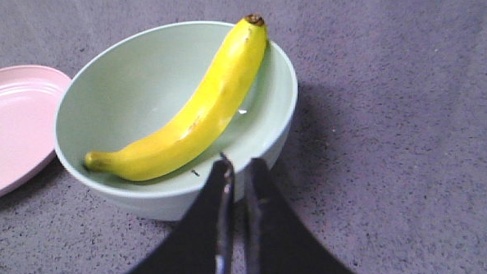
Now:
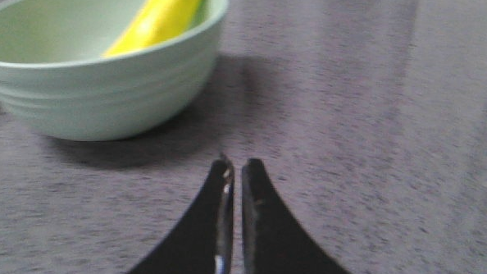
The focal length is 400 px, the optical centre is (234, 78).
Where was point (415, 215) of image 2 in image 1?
out of view
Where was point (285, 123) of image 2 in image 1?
[354, 187]
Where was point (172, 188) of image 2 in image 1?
hidden
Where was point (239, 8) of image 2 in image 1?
[296, 6]
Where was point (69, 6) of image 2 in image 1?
[137, 55]
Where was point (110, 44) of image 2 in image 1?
[177, 85]
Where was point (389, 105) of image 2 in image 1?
[458, 166]
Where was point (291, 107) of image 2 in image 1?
[358, 163]
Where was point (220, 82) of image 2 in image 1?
hidden
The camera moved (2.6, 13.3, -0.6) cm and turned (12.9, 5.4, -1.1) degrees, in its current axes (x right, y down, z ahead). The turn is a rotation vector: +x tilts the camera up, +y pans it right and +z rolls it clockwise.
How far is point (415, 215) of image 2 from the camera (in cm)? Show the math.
Same point in image 1: out of view, so can't triangulate
Estimated depth ≈ 24.0 cm
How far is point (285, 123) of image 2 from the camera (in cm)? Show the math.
Same point in image 1: (354, 187)
Lens distortion: small
With the camera's turn undone = (354, 187) rotated by (-12.9, -5.4, 1.1) degrees = (320, 290)
Shift in y = 290 − 123 = 167 px
Pixels from centre = 290 − 78 = 212 px
Depth = (focal length × move down − pixels from centre × move ahead) / shift = (400 × 13.3 − 212 × (-0.6)) / 167 = (5320 − (-127.2)) / 167 = 5447.2 / 167 = 32.6 cm
